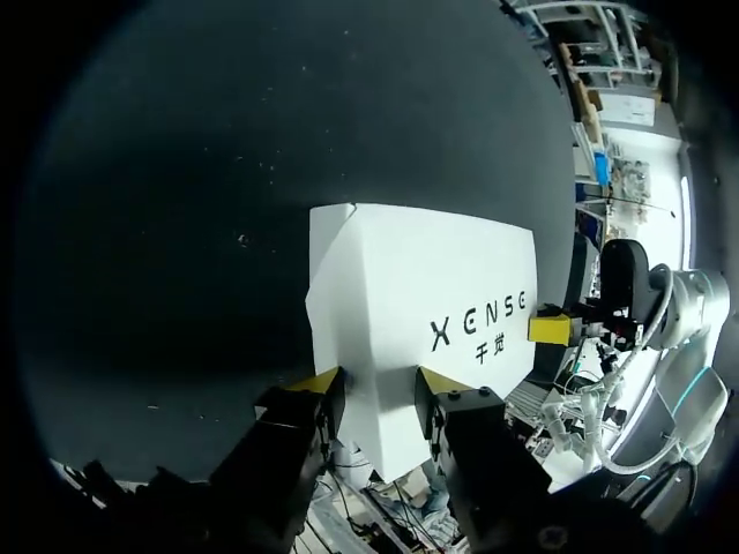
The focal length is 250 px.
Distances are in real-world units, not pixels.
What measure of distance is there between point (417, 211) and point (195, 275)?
0.113m

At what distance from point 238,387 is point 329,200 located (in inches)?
4.70

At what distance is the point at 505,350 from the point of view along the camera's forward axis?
17.5 centimetres

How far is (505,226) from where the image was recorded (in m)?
0.171

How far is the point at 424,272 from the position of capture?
0.116m

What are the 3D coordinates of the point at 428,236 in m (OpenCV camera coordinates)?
(0.024, -0.024, 0.118)

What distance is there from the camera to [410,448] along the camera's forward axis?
0.114 m

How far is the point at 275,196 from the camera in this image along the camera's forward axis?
109mm

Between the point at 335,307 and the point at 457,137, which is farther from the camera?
the point at 457,137

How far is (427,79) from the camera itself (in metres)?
0.142

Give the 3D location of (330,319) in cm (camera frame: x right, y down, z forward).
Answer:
(-2.4, 1.6, 11.5)

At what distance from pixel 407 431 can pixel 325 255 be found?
100 millimetres

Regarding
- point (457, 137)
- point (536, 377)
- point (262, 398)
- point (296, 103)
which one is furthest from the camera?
point (536, 377)

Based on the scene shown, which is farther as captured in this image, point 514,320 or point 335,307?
point 514,320

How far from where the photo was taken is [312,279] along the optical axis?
125mm

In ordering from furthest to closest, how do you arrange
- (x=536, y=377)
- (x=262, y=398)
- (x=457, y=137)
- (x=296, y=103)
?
1. (x=536, y=377)
2. (x=457, y=137)
3. (x=296, y=103)
4. (x=262, y=398)

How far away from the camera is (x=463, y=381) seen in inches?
5.58

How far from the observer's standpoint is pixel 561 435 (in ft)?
3.390

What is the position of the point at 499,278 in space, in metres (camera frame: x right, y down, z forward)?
(0.087, -0.005, 0.162)

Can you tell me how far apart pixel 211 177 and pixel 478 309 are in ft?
0.551

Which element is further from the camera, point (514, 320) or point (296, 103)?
point (514, 320)

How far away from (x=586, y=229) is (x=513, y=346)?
159.89 inches

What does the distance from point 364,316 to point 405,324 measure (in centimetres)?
2.1
